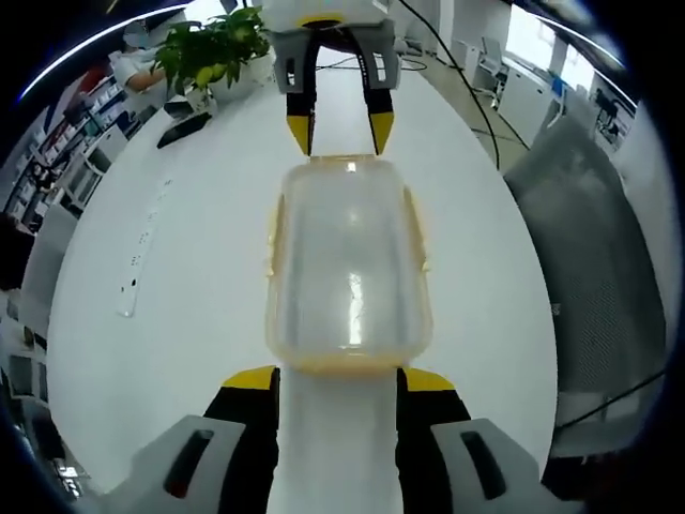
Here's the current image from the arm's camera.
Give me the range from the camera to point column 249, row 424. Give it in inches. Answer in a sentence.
Point column 249, row 424 is at a depth of 2.2 inches.
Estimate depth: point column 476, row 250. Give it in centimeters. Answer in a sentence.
Point column 476, row 250 is at a depth of 23.2 centimeters.
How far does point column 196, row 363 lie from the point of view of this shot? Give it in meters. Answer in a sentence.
The depth of point column 196, row 363 is 0.194 meters.
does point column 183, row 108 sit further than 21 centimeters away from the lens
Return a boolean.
True
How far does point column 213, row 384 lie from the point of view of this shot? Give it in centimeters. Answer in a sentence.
In camera coordinates, point column 213, row 384 has a depth of 18.5 centimeters.
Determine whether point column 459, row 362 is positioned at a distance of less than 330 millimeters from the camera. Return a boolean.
True
